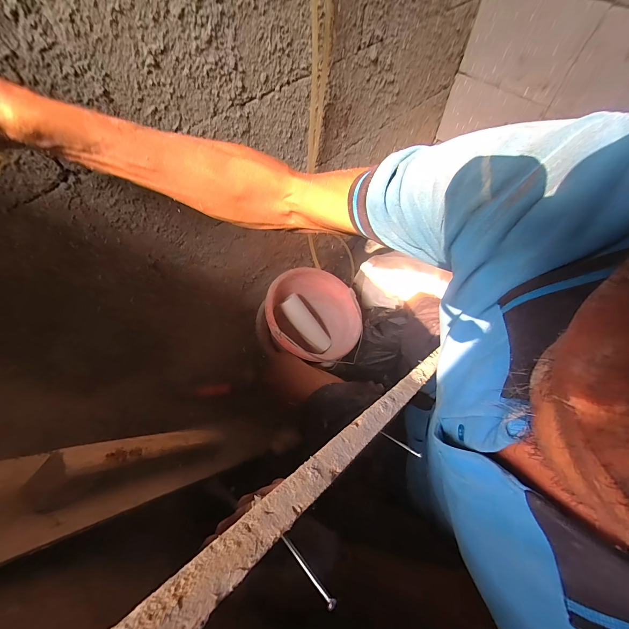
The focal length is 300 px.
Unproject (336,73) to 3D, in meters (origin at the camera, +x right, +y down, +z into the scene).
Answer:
(0.045, -0.497, 0.621)

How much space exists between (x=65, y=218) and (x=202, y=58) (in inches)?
12.40

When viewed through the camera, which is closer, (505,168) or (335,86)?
(505,168)

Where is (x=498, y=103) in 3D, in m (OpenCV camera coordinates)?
(0.572, -0.653, 0.933)

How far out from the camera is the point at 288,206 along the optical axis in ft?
1.091

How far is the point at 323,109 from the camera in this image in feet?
2.142

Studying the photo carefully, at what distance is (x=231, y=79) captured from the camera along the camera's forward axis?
1.595ft

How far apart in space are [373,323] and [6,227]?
724mm

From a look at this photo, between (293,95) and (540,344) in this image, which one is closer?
(540,344)

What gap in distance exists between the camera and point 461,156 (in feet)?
0.644

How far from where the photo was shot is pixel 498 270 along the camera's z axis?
0.630ft

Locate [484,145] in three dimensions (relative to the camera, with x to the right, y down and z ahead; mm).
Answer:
(104, -103, 183)

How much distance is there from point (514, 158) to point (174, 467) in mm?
567

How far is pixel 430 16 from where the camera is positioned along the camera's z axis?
0.706m

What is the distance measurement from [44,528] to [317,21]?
2.660 feet

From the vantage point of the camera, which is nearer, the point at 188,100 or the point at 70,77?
the point at 70,77

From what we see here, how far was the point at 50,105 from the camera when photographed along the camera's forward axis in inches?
8.70

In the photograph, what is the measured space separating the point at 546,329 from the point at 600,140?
0.099 metres

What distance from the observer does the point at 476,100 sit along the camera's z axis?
98.3 centimetres

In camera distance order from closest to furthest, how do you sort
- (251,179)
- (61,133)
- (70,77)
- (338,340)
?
(61,133)
(251,179)
(70,77)
(338,340)

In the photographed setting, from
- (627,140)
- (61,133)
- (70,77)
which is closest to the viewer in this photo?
(627,140)

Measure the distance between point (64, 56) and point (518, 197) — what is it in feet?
1.640

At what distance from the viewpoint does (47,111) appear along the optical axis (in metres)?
0.220
